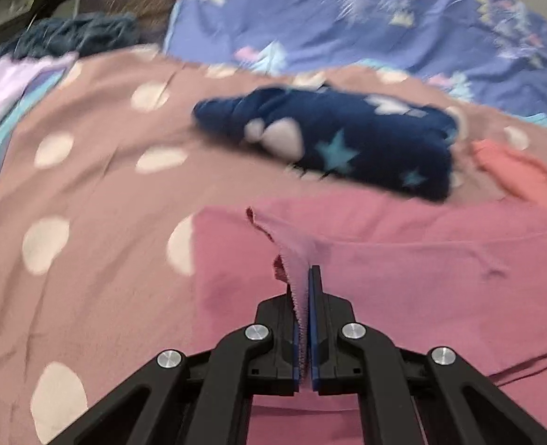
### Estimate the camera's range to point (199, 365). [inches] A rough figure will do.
Approx. 3 inches

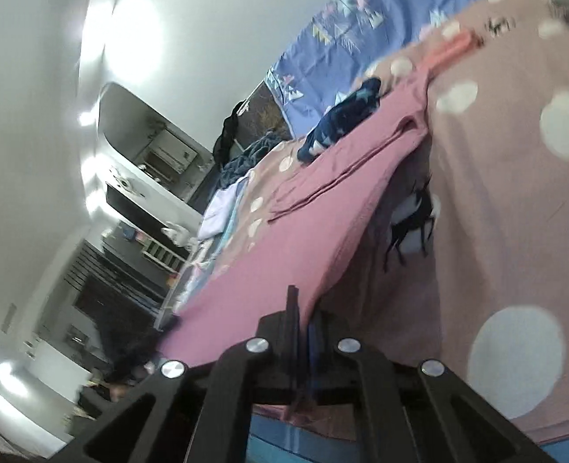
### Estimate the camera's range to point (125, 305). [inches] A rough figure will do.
Approx. 188 inches

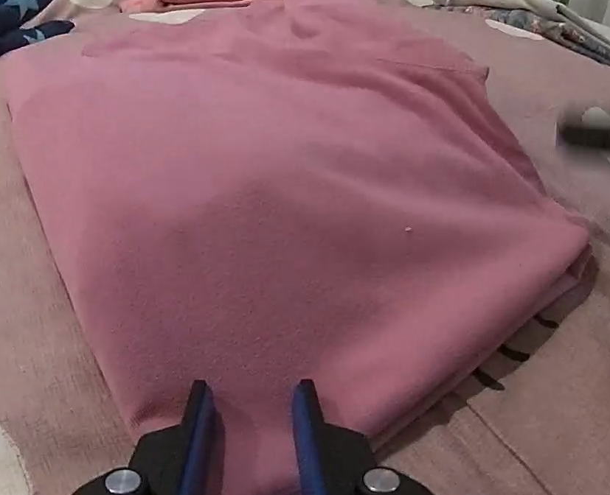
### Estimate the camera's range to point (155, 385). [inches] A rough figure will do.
Approx. 4 inches

